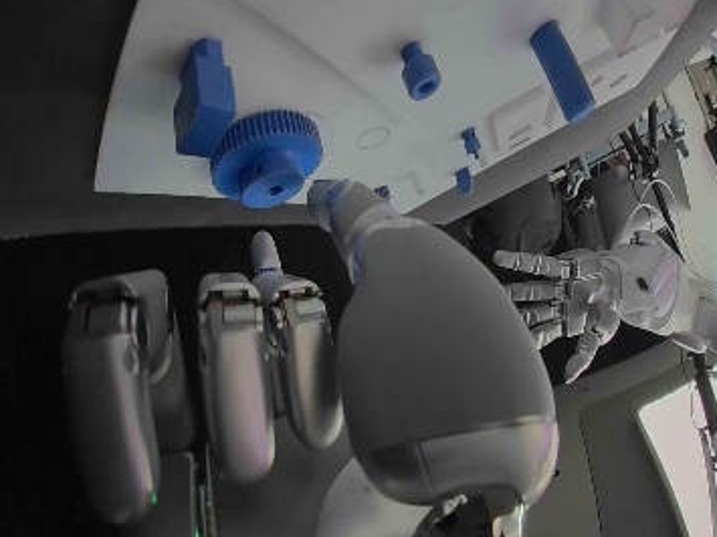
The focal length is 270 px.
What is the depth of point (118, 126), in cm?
8.0
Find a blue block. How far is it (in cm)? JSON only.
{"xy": [205, 93], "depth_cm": 6.4}
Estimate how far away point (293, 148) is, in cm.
12.6
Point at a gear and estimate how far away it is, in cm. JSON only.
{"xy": [265, 158], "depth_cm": 12.1}
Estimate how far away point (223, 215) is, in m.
0.200
